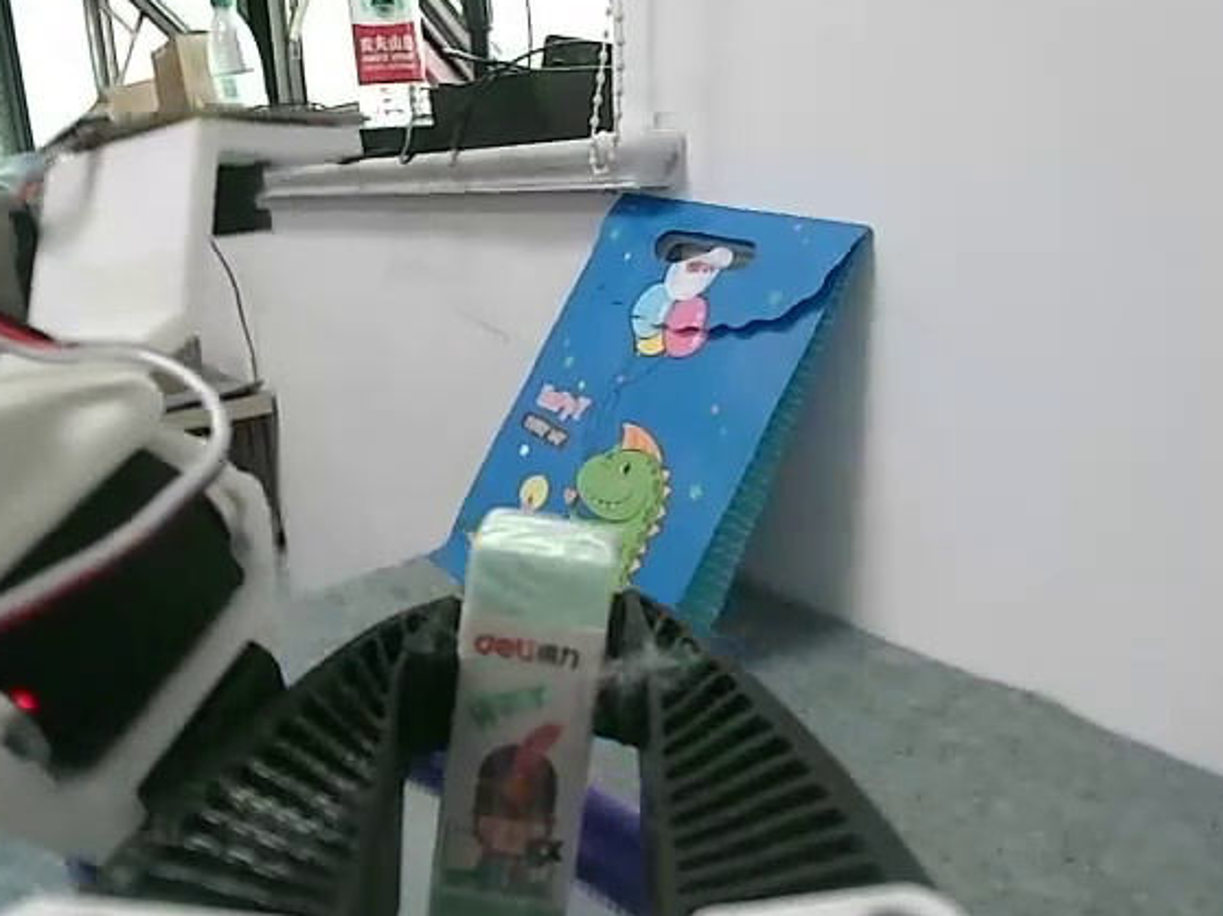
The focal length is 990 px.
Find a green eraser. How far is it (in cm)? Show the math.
Pixel: (518, 759)
Opposite edges: (450, 729), (591, 747)
Span in pixels = √((591 - 450)² + (747 - 729)²) = 142 px
Actual span ≈ 1.7 cm
Depth = focal length × actual span / span in pixels = 990 × 1.7 / 142 = 11.9 cm
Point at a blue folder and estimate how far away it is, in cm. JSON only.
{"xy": [680, 408], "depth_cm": 52.3}
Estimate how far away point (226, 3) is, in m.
1.249
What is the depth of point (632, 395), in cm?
54.8
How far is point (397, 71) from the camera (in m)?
0.866
